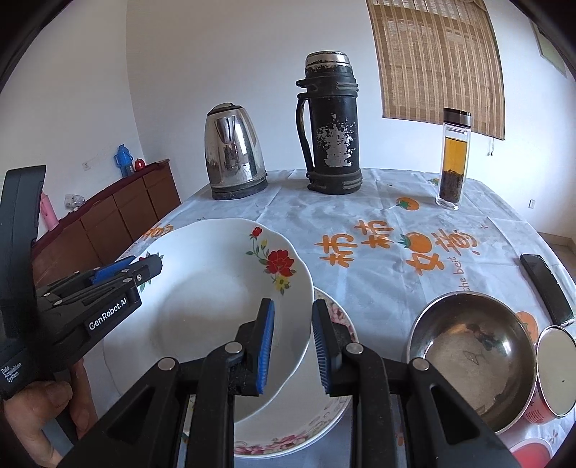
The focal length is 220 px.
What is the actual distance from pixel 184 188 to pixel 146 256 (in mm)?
2403

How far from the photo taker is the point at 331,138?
0.417 metres

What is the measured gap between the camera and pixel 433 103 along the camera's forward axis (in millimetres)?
1160

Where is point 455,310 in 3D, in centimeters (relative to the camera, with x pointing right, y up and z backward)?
(13.9, -5.3, -14.3)

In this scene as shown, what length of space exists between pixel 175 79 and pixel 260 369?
2439mm

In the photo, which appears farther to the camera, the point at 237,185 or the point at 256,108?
the point at 256,108

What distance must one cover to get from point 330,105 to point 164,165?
7.338 ft

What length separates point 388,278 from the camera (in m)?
0.255

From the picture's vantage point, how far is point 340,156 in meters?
0.437

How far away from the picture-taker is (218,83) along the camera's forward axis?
145.5cm

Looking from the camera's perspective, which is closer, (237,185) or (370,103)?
(237,185)

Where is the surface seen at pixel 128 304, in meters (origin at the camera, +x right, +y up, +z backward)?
(-0.096, -0.033, -0.103)

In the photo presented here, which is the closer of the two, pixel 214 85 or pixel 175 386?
pixel 175 386

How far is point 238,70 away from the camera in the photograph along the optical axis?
1350 mm

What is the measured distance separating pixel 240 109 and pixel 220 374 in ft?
1.852

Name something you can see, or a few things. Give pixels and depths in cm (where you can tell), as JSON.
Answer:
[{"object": "black thermos", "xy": [331, 122], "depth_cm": 39.6}, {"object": "steel bowl", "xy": [475, 360]}, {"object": "metal-lidded red cup", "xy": [554, 371]}, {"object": "pink-flowered plate", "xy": [324, 414], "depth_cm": 12.4}, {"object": "tea bottle", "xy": [454, 158], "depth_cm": 33.5}, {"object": "black phone", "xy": [547, 292]}]

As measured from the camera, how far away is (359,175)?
1.562ft

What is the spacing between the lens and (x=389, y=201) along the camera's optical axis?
432 mm
